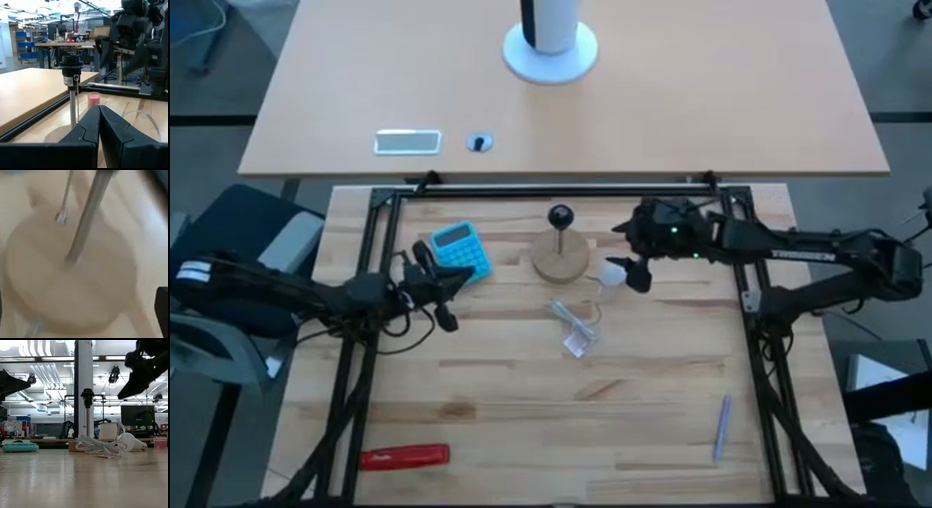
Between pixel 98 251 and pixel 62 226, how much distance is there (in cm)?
4.9

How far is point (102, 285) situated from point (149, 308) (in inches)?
2.79

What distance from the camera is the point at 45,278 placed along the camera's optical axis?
27.4 centimetres

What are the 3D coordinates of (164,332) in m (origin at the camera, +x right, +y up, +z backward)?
(0.028, -0.028, -0.104)

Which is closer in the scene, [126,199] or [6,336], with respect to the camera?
[6,336]

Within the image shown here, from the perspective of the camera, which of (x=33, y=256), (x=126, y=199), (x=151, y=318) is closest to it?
(x=33, y=256)

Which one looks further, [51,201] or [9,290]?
[51,201]

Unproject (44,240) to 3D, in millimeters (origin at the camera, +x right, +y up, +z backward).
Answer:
(-43, 15, -299)

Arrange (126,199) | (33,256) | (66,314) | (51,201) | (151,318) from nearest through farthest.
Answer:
1. (66,314)
2. (33,256)
3. (151,318)
4. (51,201)
5. (126,199)

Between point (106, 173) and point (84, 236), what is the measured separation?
8.6cm

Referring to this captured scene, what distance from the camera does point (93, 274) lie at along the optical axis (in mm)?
290

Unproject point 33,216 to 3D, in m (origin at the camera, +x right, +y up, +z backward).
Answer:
(-0.057, 0.043, -0.316)

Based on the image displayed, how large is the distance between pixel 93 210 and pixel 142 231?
17.9 centimetres

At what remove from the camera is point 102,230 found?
0.325 metres

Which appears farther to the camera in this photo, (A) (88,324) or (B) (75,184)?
(B) (75,184)

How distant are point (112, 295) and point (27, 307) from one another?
0.084 metres

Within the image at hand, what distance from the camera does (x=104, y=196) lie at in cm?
40.7

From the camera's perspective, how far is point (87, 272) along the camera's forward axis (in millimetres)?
290

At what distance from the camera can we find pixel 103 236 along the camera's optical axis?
32.1 centimetres

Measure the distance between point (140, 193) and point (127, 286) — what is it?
18.7cm

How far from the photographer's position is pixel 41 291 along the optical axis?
0.870ft

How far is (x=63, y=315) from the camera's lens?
0.845 ft

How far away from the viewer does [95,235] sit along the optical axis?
1.044 ft
